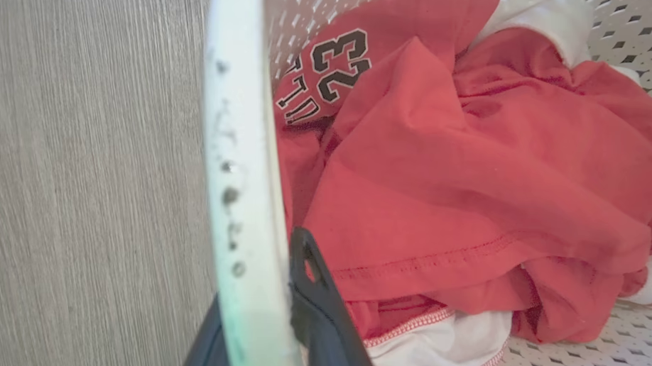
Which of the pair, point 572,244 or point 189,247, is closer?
point 572,244

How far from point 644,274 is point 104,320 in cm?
40.9

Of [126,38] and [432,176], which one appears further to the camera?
[126,38]

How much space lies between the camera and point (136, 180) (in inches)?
12.01

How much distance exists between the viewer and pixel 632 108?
212mm

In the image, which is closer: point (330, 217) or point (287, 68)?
point (330, 217)

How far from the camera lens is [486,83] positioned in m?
0.200

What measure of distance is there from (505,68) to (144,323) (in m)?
0.354

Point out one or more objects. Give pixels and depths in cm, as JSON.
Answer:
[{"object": "red clothing", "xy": [475, 176], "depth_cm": 14.4}]

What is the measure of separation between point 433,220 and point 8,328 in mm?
382

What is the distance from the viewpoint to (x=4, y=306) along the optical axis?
27.7cm

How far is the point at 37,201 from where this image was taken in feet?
0.925

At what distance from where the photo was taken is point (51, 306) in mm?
286

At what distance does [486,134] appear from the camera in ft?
0.574

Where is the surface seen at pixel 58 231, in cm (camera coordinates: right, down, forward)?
(-24.6, 4.4, 28.7)

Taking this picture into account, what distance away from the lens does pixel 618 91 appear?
21.4 cm

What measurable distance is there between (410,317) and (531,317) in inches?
3.16

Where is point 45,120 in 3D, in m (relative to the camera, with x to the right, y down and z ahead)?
(-0.256, -0.058, 0.284)
